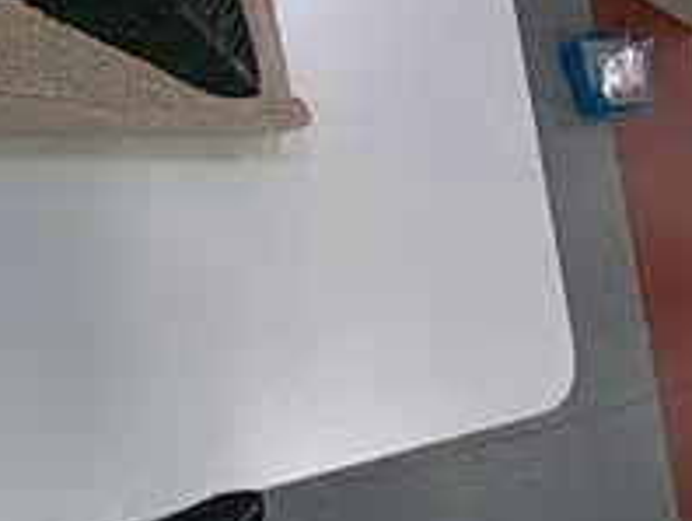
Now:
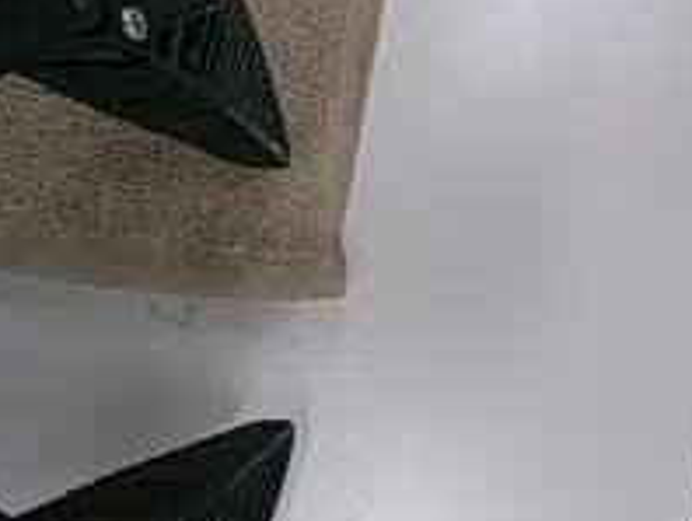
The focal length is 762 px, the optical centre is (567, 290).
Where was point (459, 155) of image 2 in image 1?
[342, 11]
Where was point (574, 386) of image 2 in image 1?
[453, 145]
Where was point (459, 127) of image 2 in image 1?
out of view
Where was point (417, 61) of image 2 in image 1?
out of view
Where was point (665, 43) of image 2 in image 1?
out of view
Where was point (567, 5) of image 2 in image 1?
out of view
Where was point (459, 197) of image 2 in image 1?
[351, 37]
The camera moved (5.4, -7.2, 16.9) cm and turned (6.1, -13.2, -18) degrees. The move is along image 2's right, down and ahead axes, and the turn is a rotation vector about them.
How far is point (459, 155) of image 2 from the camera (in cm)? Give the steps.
Same point in image 1: (342, 11)
Lens distortion: small
Without the rotation = (342, 11) rotated by (-6.1, 13.2, 18) degrees = (603, 80)
Parallax in x = 603 - 459 = 144 px
Pixels from centre = 603 - 567 = 36 px
Depth = (focal length * move right - pixels from centre * move ahead) / parallax = (762 * 5.4 - 36 * 16.9) / 144 = (4114.8 - 608.4) / 144 = 3506.4 / 144 = 24.4 cm
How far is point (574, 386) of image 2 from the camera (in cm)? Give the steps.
Same point in image 1: (453, 145)
Lens distortion: small
Without the rotation = (453, 145) rotated by (-6.1, 13.2, 18) degrees = (664, 227)
Parallax in y = 227 - 386 = -159 px
Pixels from centre = 227 - 290 = -63 px
Depth = (focal length * move down - pixels from centre * move ahead) / parallax = (762 * (-7.2) - (-63) * 16.9) / (-159) = (-5486.4 - (-1064.7)) / (-159) = -4421.7 / (-159) = 27.8 cm
